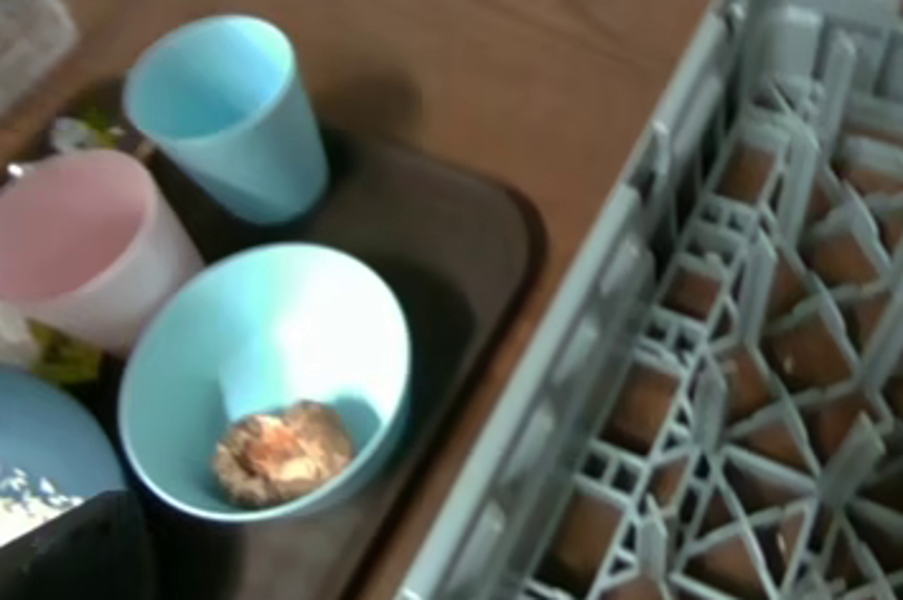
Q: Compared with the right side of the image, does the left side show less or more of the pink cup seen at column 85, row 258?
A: More
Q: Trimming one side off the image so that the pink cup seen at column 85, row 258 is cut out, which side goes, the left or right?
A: Left
